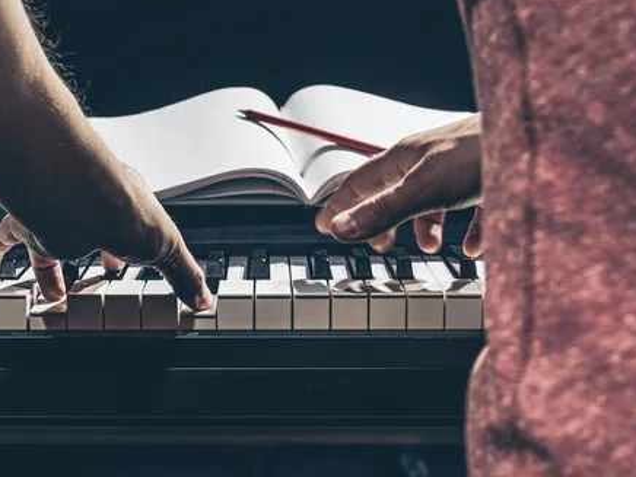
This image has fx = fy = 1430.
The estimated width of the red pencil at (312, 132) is 0.006 m.
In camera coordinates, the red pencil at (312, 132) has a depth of 0.999 m.
